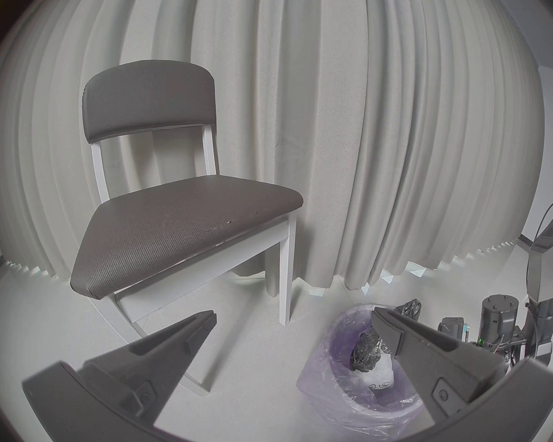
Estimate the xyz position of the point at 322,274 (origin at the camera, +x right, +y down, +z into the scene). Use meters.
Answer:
(0.175, 0.206, 0.610)

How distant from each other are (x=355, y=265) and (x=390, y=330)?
1.933 feet

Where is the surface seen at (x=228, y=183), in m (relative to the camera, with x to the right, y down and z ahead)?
(-0.116, -0.090, 0.397)

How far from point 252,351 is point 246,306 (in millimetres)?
176

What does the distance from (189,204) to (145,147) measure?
0.38 metres

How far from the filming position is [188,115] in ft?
1.39

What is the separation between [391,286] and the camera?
2.112 feet

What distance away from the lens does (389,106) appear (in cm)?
35.5

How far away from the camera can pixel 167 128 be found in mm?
417

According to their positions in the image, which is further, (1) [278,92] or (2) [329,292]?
(2) [329,292]

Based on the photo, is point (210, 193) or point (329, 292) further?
point (329, 292)

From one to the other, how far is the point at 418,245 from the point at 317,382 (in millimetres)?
845

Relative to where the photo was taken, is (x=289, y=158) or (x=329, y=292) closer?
(x=289, y=158)

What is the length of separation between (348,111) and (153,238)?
0.50 metres

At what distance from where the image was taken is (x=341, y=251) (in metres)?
0.65

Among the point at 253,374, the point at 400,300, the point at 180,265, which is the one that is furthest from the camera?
the point at 400,300

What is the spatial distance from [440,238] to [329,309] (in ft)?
2.21

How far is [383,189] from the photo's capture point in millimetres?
443

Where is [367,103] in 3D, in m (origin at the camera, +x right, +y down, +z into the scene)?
(0.254, -0.343, 0.389)

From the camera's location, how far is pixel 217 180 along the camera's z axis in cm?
43.9

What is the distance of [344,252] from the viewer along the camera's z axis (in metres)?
0.64

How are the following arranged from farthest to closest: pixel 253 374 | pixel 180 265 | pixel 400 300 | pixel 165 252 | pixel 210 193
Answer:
1. pixel 400 300
2. pixel 253 374
3. pixel 210 193
4. pixel 180 265
5. pixel 165 252

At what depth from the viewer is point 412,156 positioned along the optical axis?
0.41 m
